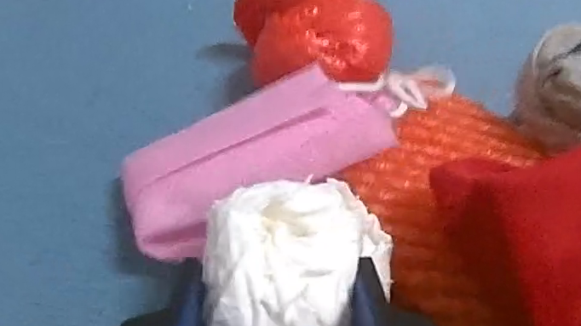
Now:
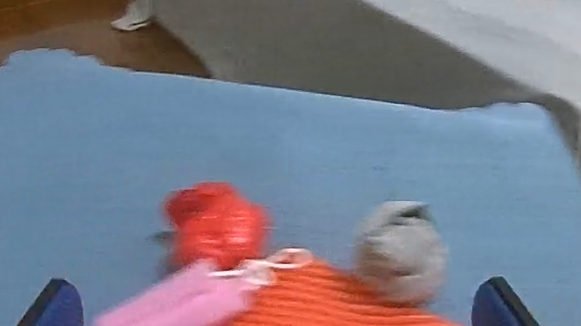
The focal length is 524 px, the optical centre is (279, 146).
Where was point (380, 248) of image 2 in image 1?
[571, 76]
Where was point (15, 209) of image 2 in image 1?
[13, 13]
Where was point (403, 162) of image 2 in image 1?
[509, 7]
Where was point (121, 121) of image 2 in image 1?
out of view
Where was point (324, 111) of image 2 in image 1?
out of view
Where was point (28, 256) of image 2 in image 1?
[26, 70]
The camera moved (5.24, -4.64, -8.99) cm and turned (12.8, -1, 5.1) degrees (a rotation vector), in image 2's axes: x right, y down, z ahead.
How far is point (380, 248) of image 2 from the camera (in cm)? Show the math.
Match in image 1: (571, 76)
Lens distortion: too large to triangulate
Depth by eye ~ 25.4 cm
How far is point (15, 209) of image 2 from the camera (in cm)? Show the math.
Match in image 1: (13, 13)
Lens distortion: too large to triangulate
Depth by eye ~ 33.5 cm
